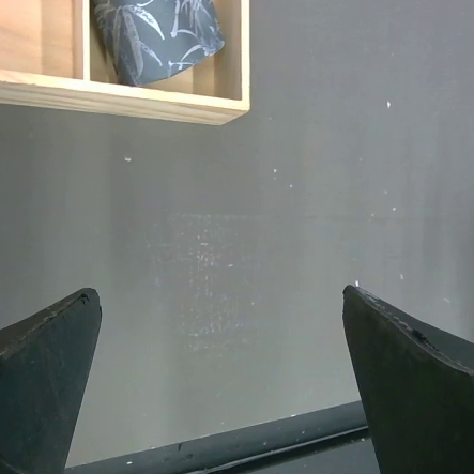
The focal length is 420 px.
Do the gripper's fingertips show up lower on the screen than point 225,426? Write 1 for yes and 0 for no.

0.

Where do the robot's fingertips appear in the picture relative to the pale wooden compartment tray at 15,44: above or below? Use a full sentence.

In the picture, the robot's fingertips are below the pale wooden compartment tray at 15,44.

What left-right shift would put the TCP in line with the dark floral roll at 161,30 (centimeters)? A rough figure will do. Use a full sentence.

The lateral offset of the dark floral roll at 161,30 from the gripper fingertips is 4cm left.

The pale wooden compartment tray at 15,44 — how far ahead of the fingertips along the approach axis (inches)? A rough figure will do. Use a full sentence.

Projected onto the approach axis, the distance from the fingertips to the pale wooden compartment tray at 15,44 comes to 8in.

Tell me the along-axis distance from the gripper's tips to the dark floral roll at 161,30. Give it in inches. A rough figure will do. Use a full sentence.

The approach depth from the fingertips to the dark floral roll at 161,30 is about 7in.

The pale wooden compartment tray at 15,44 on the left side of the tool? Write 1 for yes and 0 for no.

1

